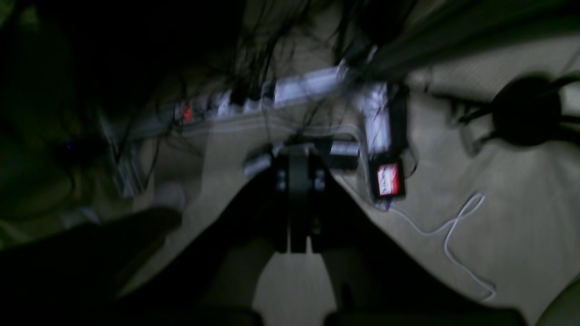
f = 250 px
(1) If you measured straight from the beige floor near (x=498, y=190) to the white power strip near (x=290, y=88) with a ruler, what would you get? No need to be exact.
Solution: 717 mm.
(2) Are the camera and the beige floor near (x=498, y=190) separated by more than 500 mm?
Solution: Yes.
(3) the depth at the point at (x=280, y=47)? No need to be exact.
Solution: 695 mm.
